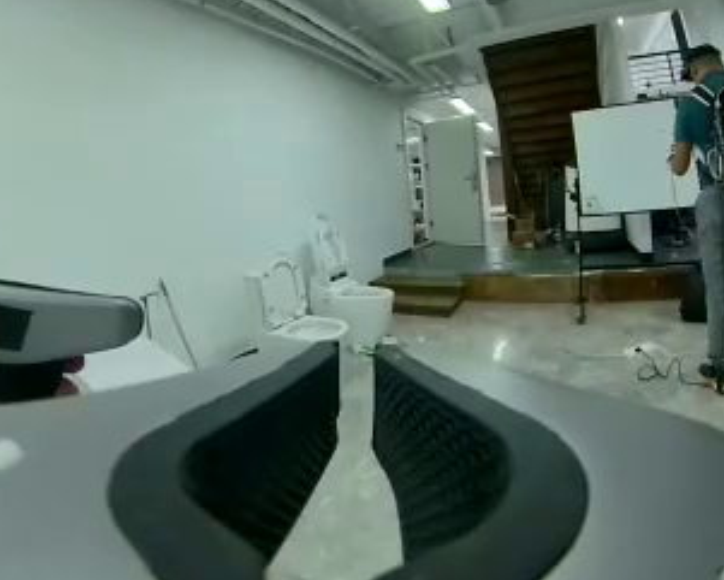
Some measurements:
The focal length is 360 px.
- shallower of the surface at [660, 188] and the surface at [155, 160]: the surface at [155, 160]
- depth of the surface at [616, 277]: 9.4 feet
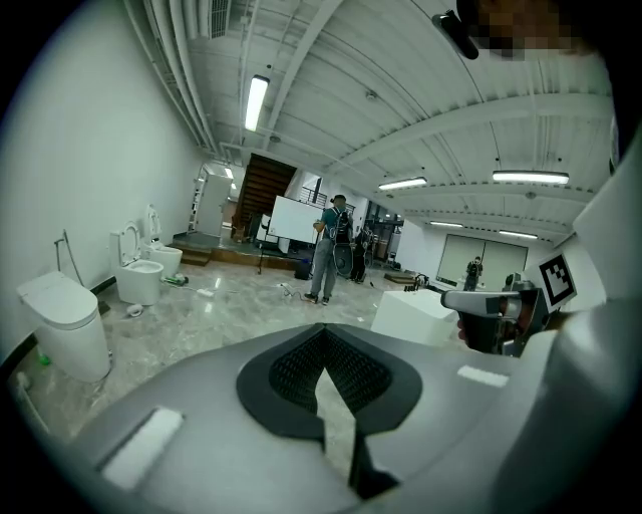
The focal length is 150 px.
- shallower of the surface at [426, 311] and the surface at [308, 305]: the surface at [426, 311]
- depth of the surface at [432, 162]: 7.0 feet
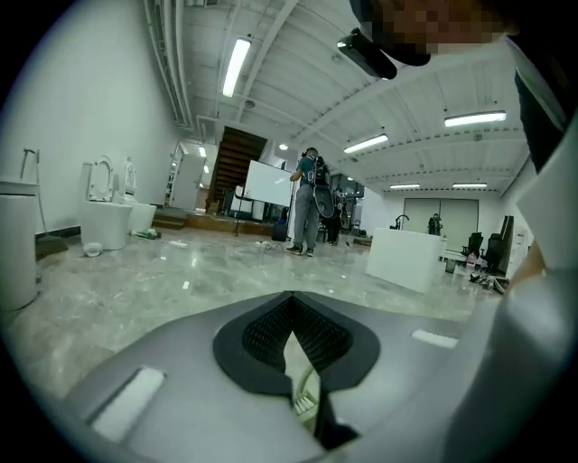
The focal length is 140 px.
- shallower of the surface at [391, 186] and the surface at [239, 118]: the surface at [239, 118]
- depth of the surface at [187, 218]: 8.2 feet
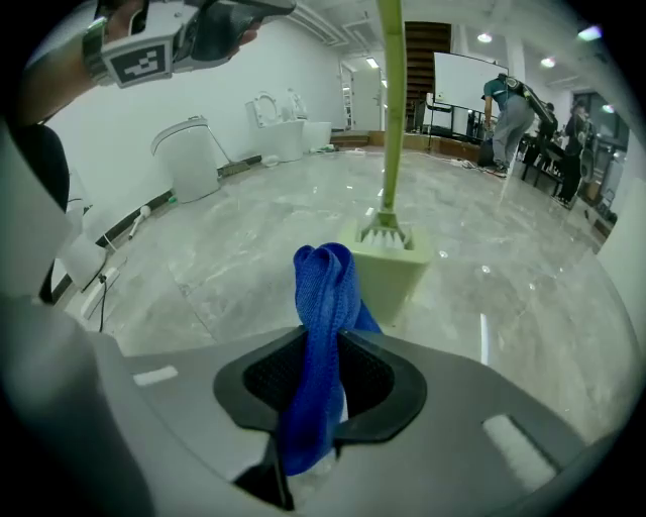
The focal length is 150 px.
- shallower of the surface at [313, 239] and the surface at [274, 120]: the surface at [313, 239]
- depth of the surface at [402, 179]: 2.1 feet
